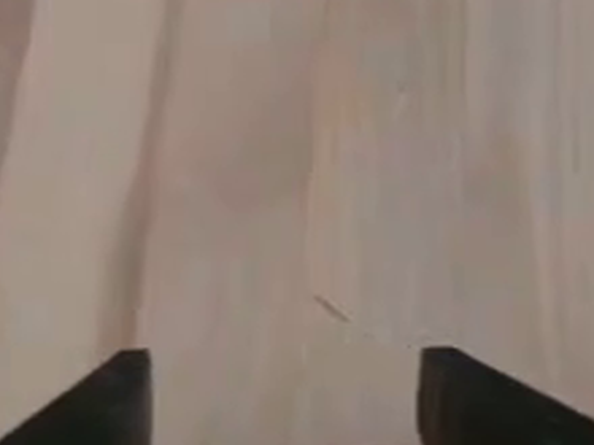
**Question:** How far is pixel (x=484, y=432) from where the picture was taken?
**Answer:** 8.8 cm

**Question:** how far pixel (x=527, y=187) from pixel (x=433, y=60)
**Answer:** 5.1 cm

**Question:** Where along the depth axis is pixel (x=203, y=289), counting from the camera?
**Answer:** 26.0 cm

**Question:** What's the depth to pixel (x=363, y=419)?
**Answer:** 25.2 cm

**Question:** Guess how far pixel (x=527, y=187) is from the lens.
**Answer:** 28.0 cm

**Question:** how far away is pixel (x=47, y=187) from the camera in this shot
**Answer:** 26.5 cm

